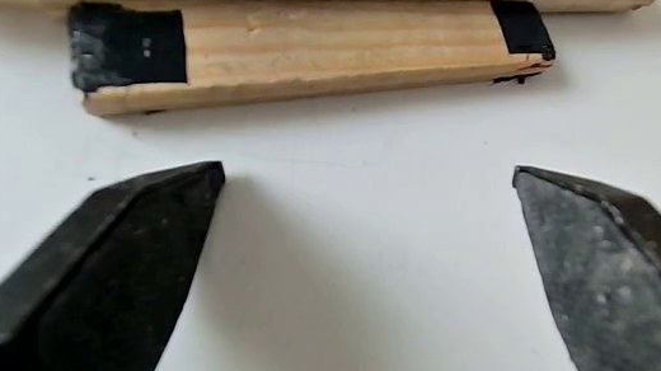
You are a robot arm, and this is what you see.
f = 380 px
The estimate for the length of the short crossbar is 13.8 cm.
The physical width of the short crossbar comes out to 2.6 cm.
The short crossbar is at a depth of 10.2 cm.
